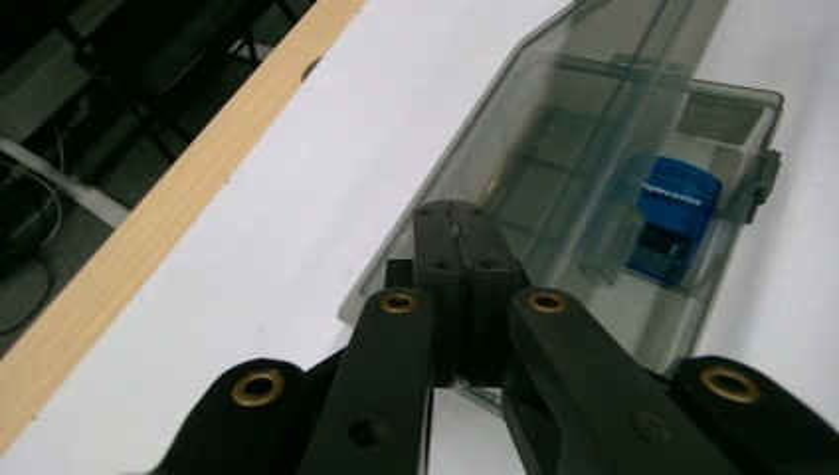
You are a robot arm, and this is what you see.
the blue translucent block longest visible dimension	60 millimeters
